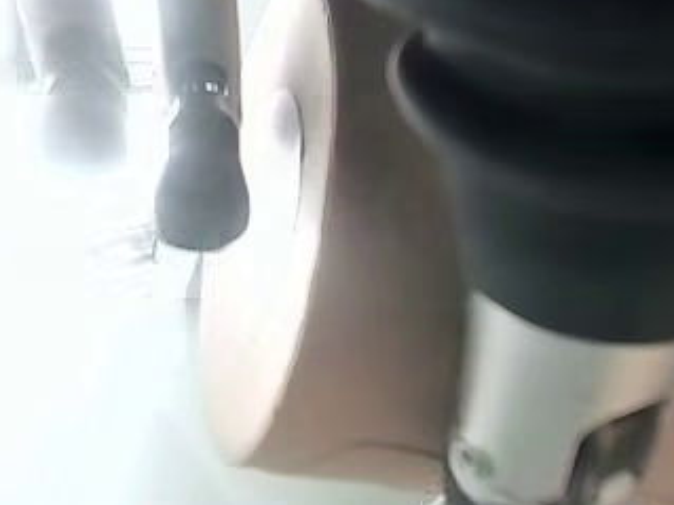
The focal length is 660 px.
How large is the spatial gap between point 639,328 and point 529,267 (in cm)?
1.3

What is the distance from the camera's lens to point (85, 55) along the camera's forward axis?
11.7 cm

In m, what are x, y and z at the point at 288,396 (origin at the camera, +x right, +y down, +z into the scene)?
(-0.007, 0.022, 0.100)

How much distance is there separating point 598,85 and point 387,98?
41 mm

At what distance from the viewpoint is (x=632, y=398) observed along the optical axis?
0.261ft

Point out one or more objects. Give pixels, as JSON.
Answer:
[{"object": "tan cup", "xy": [330, 303]}]

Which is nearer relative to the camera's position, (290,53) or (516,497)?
(516,497)

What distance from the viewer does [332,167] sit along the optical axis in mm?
91

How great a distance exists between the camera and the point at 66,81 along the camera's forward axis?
11.4 centimetres

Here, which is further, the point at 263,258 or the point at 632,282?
the point at 263,258

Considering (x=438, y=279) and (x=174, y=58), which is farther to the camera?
(x=174, y=58)

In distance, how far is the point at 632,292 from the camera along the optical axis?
0.065 metres

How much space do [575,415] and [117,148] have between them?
8.5cm

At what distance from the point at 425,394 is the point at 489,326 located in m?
0.025

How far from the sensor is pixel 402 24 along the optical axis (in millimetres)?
94

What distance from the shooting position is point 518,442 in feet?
0.281

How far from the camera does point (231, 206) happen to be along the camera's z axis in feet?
0.365

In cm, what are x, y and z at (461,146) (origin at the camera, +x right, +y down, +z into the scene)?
(1.2, -1.0, 6.2)
